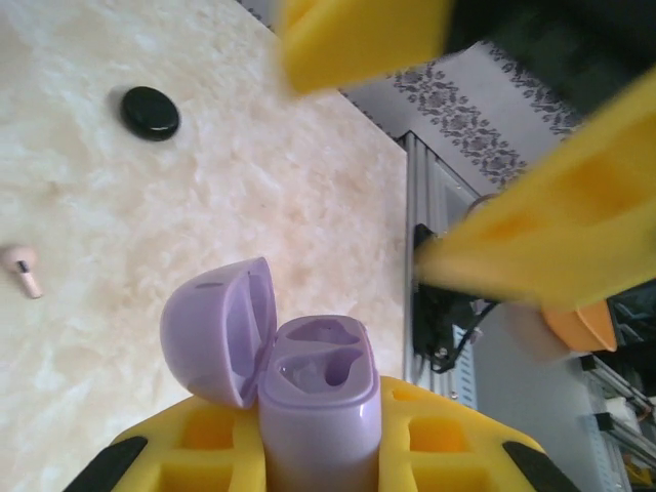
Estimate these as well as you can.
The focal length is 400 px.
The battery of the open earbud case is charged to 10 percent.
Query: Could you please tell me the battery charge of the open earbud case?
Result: The open earbud case's battery is charged to 10 percent.
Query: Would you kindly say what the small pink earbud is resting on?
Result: The small pink earbud is resting on the pale, marble-patterned tabletop.
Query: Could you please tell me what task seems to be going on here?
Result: The gripper seems to be handling an earbud case, perhaps so that earbuds can be put into it.
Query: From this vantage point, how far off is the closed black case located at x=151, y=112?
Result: 33 cm
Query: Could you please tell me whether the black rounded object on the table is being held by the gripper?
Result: No, the black rounded object is not being held by the gripper.
